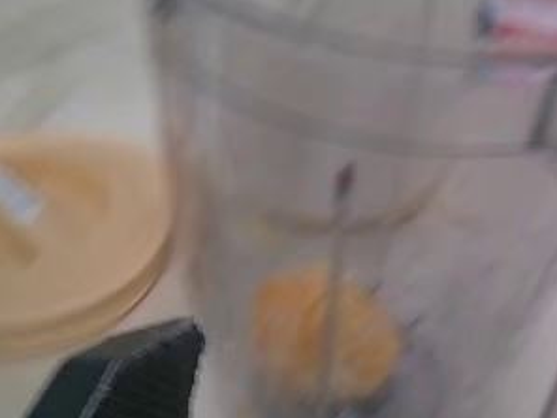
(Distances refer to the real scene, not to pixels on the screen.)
Question: What's the straight distance from the spot at pixel <53, 200> over to the spot at pixel <138, 300>? A rough figure will do.
Answer: 60 mm

Question: Along the optical axis, what's the offset from the spot at pixel <91, 377> to the spot at pixel <31, 200>? A rough figure will do.
Answer: 266 mm

Question: Which is closest to the camera between the spot at pixel <149, 366> and the spot at pixel <40, 307>?
Answer: the spot at pixel <149, 366>

Question: The spot at pixel <53, 200> — depth? A rough figure will do.
Answer: 341 mm

Question: how far between the spot at pixel <91, 377> and the spot at pixel <151, 373>
A rough figure will do.
Answer: 11 mm

Question: How far back from the spot at pixel <151, 373> is the spot at pixel <138, 300> along the optical axis? A rough figure will do.
Answer: 241 mm

Question: Taking depth into account, what's the distance between the spot at pixel <149, 366> and the spot at pixel <31, 200>? A rough figure will do.
Answer: 274 mm

